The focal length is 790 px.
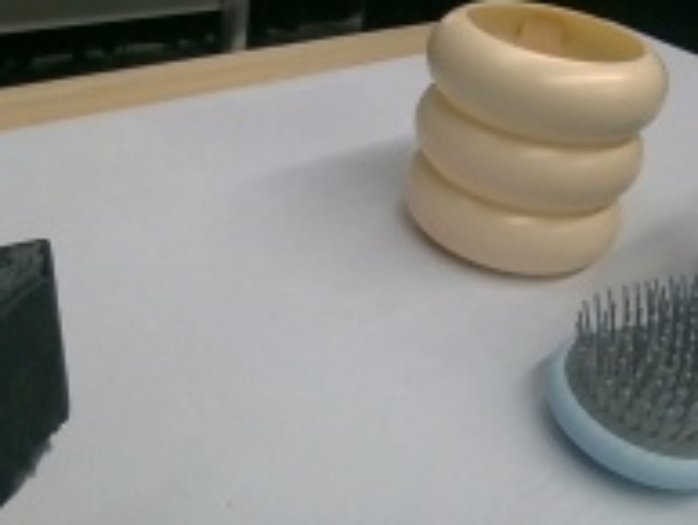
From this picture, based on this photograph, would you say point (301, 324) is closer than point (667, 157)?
Yes

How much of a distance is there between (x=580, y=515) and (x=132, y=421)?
14.3cm

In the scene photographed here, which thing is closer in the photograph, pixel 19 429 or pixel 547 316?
pixel 19 429

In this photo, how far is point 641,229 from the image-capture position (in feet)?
1.313

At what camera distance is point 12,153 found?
377 mm

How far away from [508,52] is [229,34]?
5.600ft

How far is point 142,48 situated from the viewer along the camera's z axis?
2.151 meters

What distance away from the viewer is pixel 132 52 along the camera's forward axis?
83.98 inches

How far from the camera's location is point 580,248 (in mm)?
337

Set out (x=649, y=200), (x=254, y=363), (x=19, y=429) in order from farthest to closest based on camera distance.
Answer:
(x=649, y=200), (x=254, y=363), (x=19, y=429)

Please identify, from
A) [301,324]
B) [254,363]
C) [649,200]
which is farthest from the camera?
[649,200]

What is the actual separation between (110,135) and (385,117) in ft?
0.524

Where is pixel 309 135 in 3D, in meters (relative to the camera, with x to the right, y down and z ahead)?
(-0.022, -0.071, 0.434)

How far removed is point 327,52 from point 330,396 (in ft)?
1.291

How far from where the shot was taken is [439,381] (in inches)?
11.25

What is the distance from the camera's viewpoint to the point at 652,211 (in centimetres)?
41.9

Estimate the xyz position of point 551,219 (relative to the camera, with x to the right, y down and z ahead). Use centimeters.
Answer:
(8.5, -1.8, 32.6)

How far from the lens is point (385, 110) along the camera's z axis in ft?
1.561

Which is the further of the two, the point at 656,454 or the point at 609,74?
the point at 609,74

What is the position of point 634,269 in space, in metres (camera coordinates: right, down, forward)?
(0.136, 0.003, 0.368)

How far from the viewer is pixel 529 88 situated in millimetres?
295

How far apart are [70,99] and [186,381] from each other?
0.276 meters

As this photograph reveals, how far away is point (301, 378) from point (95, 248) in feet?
0.356
